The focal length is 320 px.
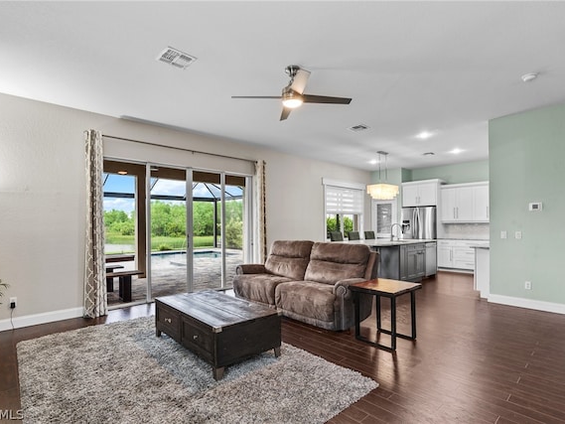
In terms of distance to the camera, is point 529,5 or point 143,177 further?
point 143,177

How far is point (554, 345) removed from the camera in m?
3.37

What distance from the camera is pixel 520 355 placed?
3.09m

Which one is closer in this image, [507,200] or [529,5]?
[529,5]

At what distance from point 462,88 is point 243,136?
352 centimetres

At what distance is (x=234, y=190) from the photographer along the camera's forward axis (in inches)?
254

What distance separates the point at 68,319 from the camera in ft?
13.6

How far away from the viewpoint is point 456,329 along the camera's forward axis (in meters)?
3.86

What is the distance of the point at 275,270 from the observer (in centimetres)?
497

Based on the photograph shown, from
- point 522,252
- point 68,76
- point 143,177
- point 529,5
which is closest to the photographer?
point 529,5

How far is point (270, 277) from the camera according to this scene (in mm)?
4641

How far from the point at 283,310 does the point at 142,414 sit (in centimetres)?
230

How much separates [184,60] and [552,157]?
16.6ft

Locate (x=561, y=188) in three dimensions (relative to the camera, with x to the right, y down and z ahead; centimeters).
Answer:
(386, -33, 454)

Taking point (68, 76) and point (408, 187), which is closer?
point (68, 76)

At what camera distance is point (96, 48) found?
2852 millimetres

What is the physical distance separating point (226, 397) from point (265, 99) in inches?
132

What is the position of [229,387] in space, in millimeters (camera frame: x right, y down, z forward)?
(-404, 1340, 2411)

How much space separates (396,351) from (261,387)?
1.50 meters

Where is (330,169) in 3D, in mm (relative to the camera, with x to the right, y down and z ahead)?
(1261, -1141, 8529)

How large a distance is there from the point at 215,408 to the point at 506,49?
389 centimetres

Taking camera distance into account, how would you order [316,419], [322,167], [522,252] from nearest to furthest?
[316,419] → [522,252] → [322,167]

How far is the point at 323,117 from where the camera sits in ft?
16.2
